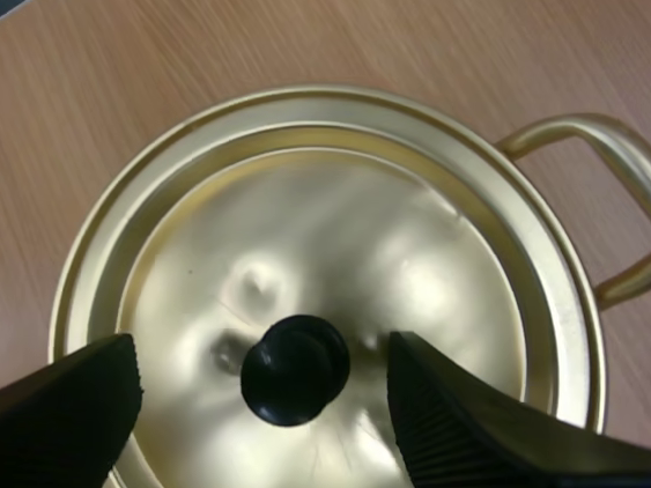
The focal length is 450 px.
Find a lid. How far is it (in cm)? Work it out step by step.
Pixel: (345, 206)
Edge pixels: (57, 300), (590, 300)
Size in the image = 590 - 57 = 533 px
Actual size ~ 17.4 cm
Distance = focal length * actual size / size in the image = 450 * 17.4 / 533 = 14.7 cm
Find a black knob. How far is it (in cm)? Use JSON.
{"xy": [296, 368], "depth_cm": 11.4}
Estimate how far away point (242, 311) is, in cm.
15.8
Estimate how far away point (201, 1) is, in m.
0.237
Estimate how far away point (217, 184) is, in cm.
16.1
